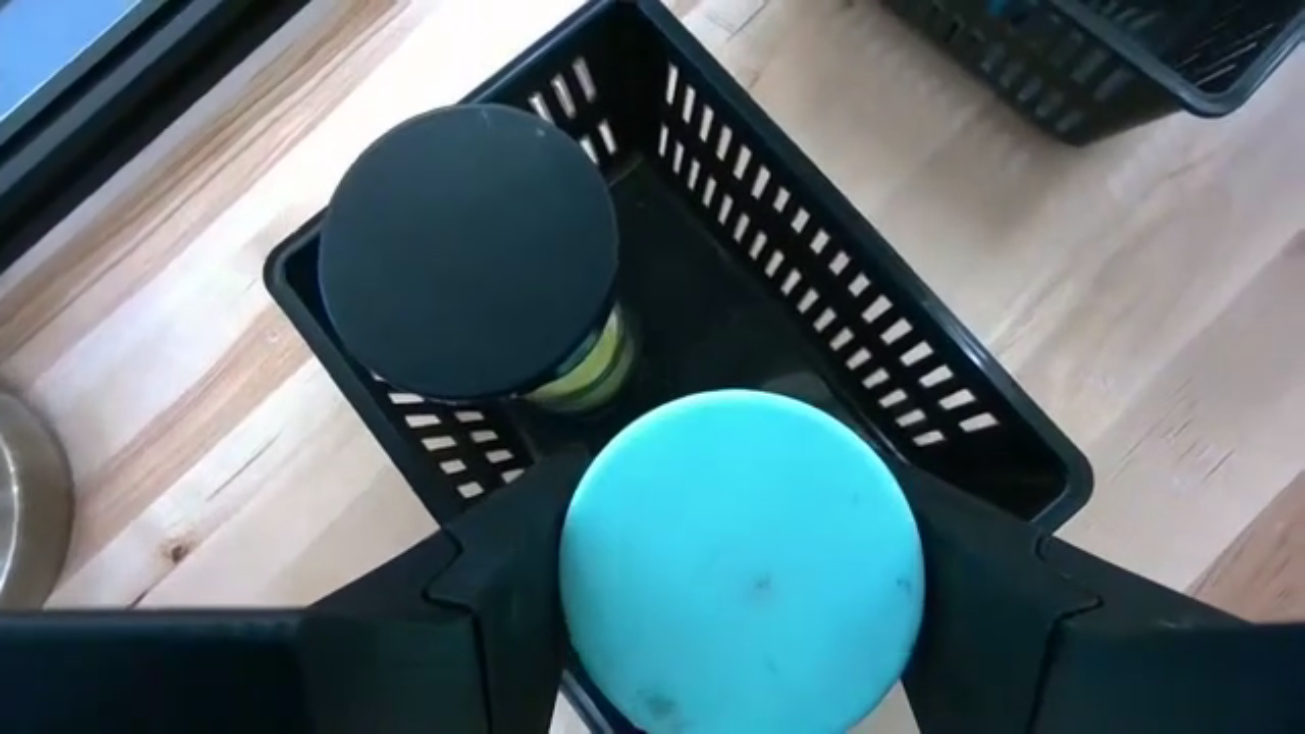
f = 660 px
Operator: Printing this photo line by line beginning at the top, would the black cap at (470, 249) start printing later than the teal-capped hourglass?
Robot: No.
Operator: A person stands opposite the camera, facing it. Is 'reach right from the teal-capped hourglass' the right advice for getting the black cap at (470, 249)?
Robot: Yes.
Operator: If the camera were centred on the black cap at (470, 249) and should pan to centre the teal-capped hourglass, which pan direction would be an error, right or left?
Robot: Left.
